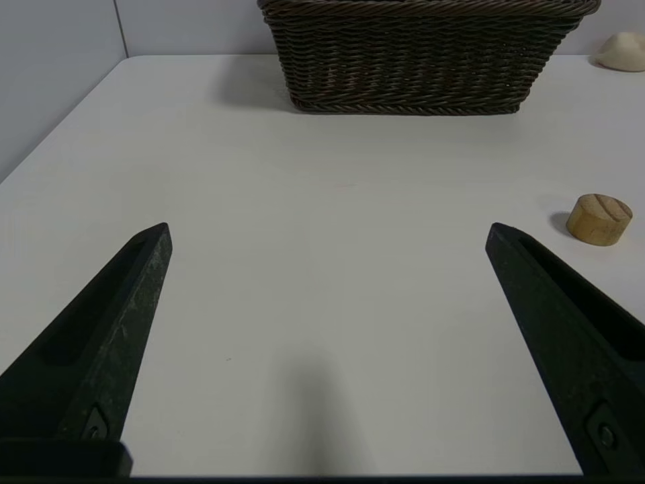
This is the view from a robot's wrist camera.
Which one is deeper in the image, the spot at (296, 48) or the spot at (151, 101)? The spot at (151, 101)
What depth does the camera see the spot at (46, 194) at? ~341 millimeters
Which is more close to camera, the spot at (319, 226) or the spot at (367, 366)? The spot at (367, 366)
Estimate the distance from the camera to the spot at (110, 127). ~426 millimeters
